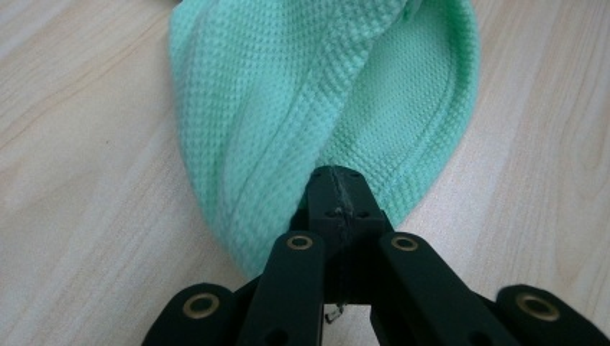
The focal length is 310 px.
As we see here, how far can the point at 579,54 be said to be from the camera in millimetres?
153

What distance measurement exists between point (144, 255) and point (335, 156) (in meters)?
0.07

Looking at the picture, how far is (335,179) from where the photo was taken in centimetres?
9.1

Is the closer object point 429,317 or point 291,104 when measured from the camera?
point 429,317

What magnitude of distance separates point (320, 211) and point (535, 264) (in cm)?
9.8

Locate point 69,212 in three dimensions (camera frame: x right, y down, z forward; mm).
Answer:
(-78, 13, 102)

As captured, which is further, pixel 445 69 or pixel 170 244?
pixel 445 69

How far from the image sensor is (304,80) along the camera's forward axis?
0.311 feet

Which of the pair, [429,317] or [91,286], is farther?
[91,286]

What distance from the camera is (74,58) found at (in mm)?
117

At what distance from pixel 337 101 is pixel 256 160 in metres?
0.03

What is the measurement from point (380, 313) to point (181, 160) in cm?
8.2

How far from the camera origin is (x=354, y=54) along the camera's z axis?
3.56 inches

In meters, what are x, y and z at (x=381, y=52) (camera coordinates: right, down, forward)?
(0.033, -0.052, 0.134)

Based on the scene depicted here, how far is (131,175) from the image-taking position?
108mm

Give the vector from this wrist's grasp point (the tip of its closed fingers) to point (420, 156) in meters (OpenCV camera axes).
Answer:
(0.036, -0.014, 0.009)

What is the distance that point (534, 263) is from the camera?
0.392 feet

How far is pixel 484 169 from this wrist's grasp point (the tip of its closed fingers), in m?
0.07

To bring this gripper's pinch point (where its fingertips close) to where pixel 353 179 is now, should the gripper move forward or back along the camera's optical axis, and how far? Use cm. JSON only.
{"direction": "back", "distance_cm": 2.2}

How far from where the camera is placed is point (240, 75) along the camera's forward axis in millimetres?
97

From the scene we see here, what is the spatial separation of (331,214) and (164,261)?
0.200 ft

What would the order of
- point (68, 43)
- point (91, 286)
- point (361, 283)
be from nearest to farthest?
point (361, 283) < point (91, 286) < point (68, 43)

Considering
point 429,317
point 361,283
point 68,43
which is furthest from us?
point 68,43

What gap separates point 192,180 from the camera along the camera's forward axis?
0.10 metres

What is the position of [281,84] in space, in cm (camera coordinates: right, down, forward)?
(-0.7, -2.8, 9.7)

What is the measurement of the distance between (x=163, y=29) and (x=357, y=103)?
0.277 ft

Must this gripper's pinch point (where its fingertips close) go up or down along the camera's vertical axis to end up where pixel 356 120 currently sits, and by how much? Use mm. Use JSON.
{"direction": "up", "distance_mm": 25}
